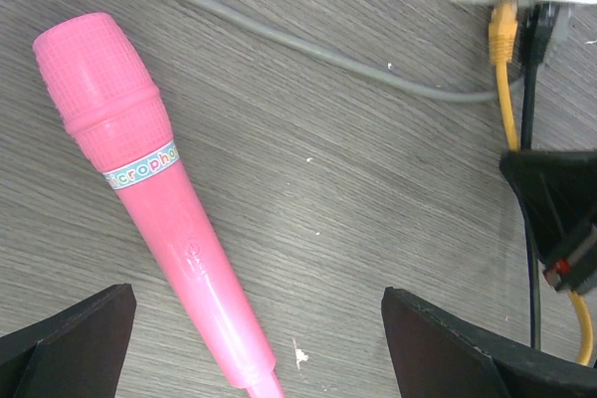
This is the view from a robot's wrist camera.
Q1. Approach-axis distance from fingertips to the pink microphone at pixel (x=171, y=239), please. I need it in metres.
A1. 0.052 metres.

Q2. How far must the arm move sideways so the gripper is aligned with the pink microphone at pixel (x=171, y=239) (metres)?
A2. Left by 0.041 metres.

